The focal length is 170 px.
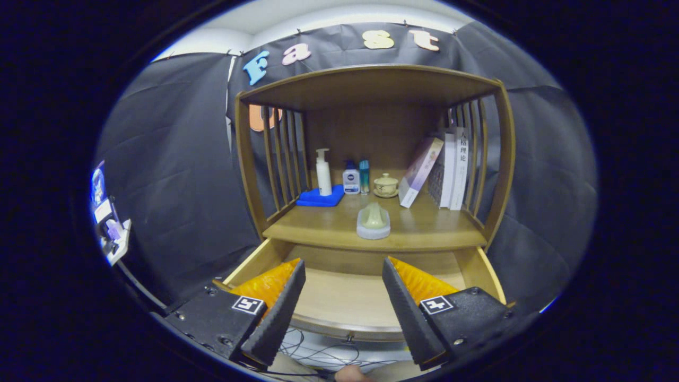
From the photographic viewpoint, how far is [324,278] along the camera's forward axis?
37.1 cm

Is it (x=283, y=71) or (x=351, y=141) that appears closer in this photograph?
(x=351, y=141)

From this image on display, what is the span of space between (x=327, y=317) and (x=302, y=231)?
23.8 cm

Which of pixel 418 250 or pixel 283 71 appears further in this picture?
pixel 283 71

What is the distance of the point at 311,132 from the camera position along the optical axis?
607 mm

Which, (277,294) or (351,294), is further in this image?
(351,294)

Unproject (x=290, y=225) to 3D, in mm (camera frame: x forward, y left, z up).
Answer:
(421, 140, -97)

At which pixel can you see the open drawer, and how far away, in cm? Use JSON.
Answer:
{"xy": [345, 297], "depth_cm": 30.9}

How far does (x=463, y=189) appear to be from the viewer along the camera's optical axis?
400 millimetres

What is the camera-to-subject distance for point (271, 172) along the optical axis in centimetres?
42.3

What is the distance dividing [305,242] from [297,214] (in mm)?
152

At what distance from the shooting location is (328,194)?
59.5cm

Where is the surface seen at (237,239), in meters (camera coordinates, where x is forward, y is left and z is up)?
(1.019, 0.771, -0.381)

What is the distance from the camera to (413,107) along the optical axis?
48.6 centimetres

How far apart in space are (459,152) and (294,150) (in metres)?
0.51

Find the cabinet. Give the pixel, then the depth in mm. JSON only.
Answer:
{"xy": [371, 85], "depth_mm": 299}

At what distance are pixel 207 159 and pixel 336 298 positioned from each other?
1.09 meters

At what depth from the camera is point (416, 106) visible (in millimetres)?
476

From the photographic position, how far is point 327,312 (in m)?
0.27
